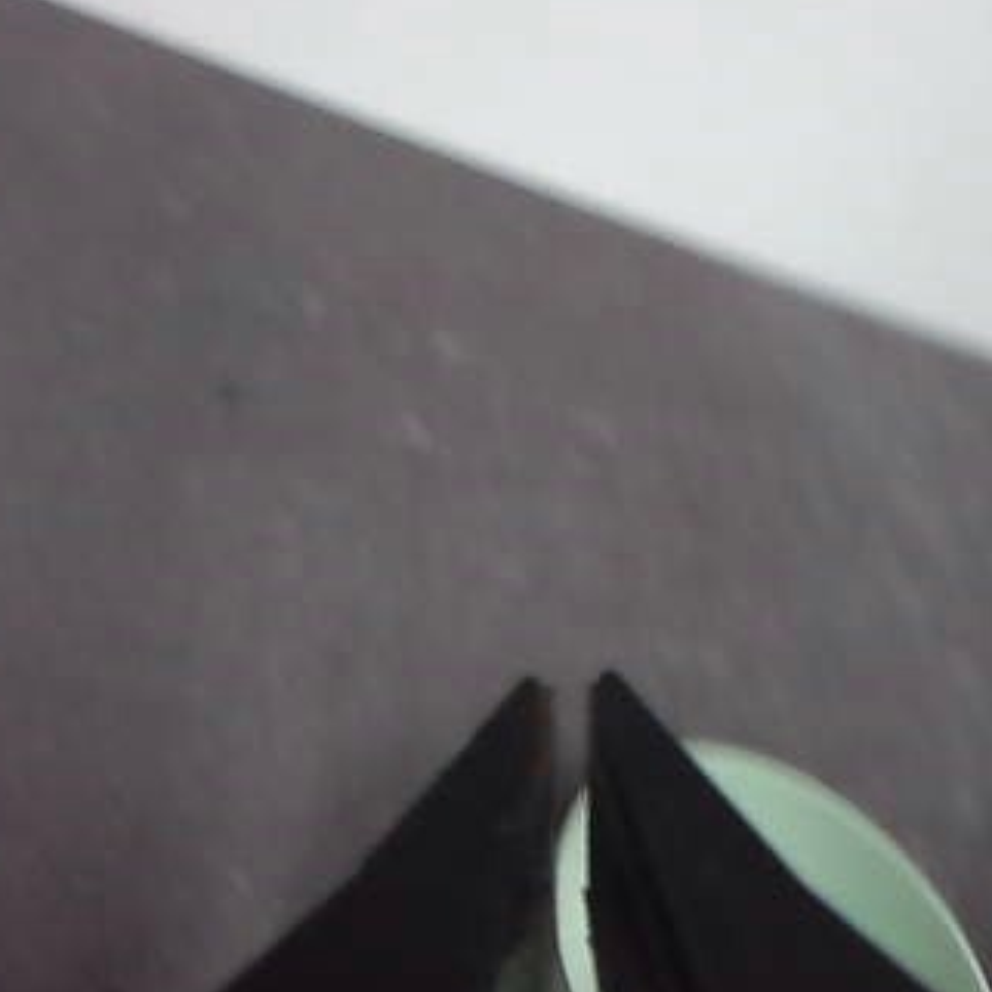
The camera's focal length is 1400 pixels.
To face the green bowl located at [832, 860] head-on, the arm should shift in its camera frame down.
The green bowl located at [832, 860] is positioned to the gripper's right.
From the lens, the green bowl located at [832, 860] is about 43cm away.
